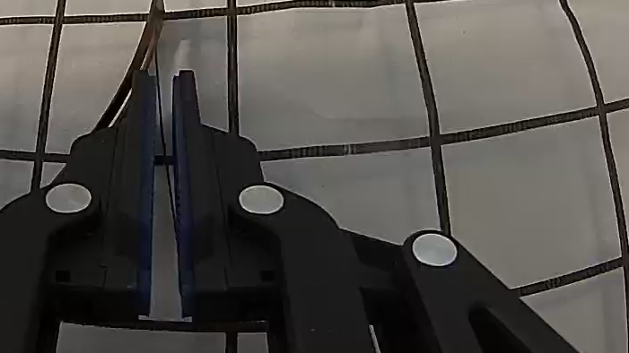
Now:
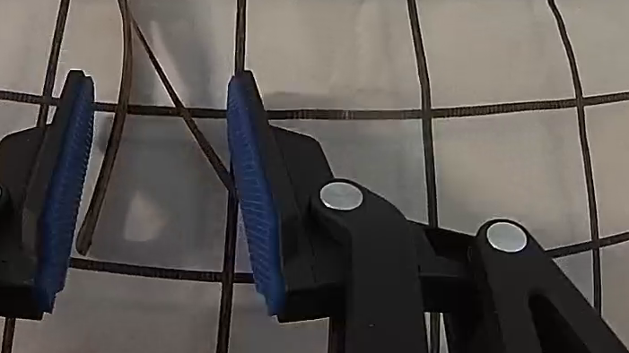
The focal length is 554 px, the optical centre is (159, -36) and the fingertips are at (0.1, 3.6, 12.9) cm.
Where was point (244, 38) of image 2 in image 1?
[236, 78]
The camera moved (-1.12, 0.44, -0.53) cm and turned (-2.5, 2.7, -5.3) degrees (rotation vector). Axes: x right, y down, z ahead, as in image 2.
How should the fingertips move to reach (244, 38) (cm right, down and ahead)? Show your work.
Match in image 1: (236, 78)
Lens distortion: small
Without the rotation = (236, 78) rotated by (2.5, -2.7, 5.3) degrees = (199, 58)
Parallax in x = 199 − 244 = -45 px
Pixels from centre = 199 − 159 = 40 px
Depth = (focal length × move right − pixels from centre × move ahead) ÷ parallax = (554 × (-1.12) − 40 × (-0.53)) ÷ (-45) = (-620.48 − (-21.2)) ÷ (-45) = -599.28 ÷ (-45) = 13.3 cm
Right of the camera = (x − centre x) × depth ÷ focal length = (244 − 159) × 13.3 ÷ 554 = 2.0 cm
Down from the camera = (y − centre y) × depth ÷ focal length = (38 − (-36)) × 13.3 ÷ 554 = 1.8 cm
From the fingertips = (right, down, depth) − fingertips = (2.0, 1.8, 13.3) − (0.1, 3.6, 12.9) = (1.9, -1.8, 0.4) cm
Is that point where the fingertips would close? maybe
